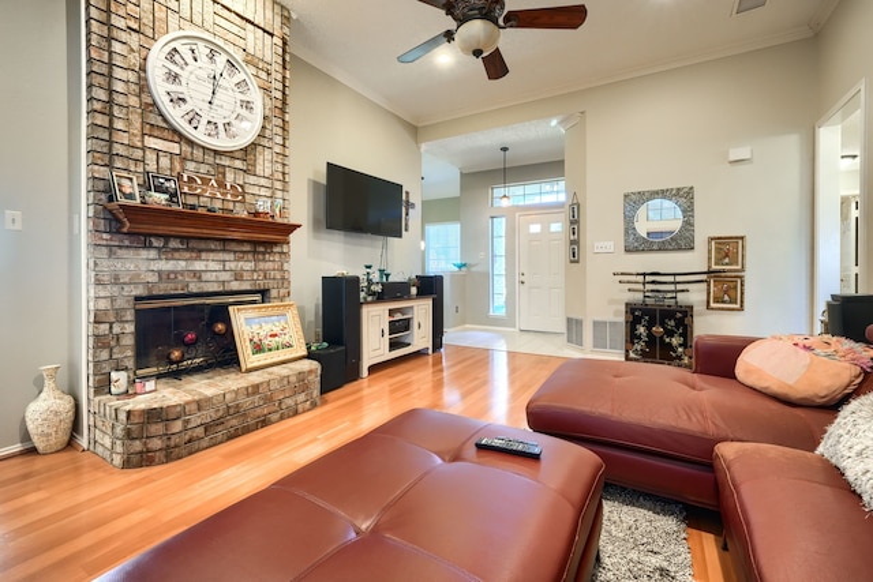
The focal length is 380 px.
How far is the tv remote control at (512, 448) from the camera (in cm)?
123.2
